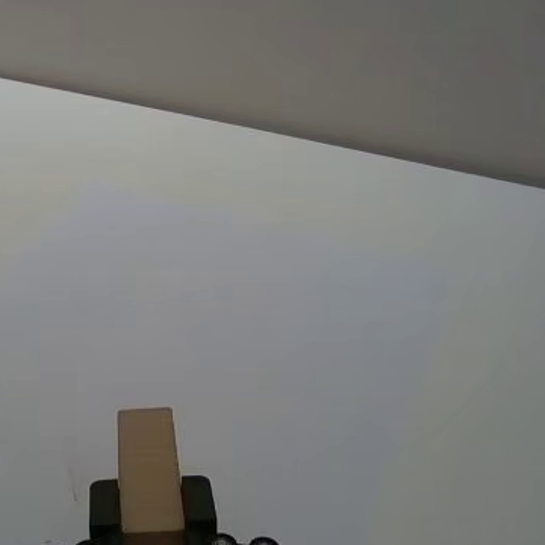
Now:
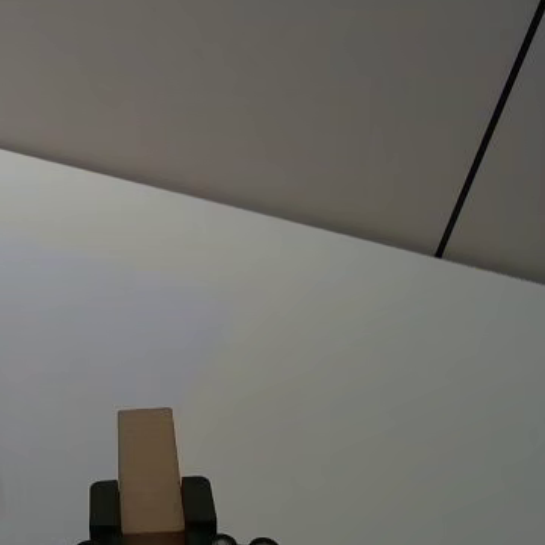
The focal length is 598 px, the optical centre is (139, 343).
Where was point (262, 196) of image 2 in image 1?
[445, 153]
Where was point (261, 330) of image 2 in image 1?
[480, 315]
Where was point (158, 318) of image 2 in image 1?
[349, 298]
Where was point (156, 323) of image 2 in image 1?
[348, 303]
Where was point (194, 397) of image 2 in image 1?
[413, 397]
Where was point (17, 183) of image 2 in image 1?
[155, 142]
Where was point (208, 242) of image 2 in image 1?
[389, 208]
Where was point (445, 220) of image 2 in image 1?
out of view
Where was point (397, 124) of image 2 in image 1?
out of view
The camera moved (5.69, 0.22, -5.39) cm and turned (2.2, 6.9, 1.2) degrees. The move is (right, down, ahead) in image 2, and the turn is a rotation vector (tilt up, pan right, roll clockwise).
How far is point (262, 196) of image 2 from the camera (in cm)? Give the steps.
In image 1: (445, 153)
Lens distortion: small
Without the rotation = (445, 153) rotated by (-2.2, -6.9, -1.2) degrees = (353, 182)
Parallax in x = 353 - 262 = 91 px
Pixels from centre = 353 - 139 = 214 px
Depth = (focal length × move right - pixels from centre × move ahead) / parallax = (598 × 5.69 - 214 × (-5.39)) / 91 = (3402.62 - (-1153.46)) / 91 = 4556.08 / 91 = 50.1 cm
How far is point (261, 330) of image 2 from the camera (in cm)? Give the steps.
In image 1: (480, 315)
Lens distortion: small
Without the rotation = (480, 315) rotated by (-2.2, -6.9, -1.2) degrees = (390, 333)
Parallax in x = 390 - 261 = 129 px
Pixels from centre = 390 - 139 = 251 px
Depth = (focal length × move right - pixels from centre × move ahead) / parallax = (598 × 5.69 - 251 × (-5.39)) / 129 = (3402.62 - (-1352.89)) / 129 = 4755.51 / 129 = 36.9 cm
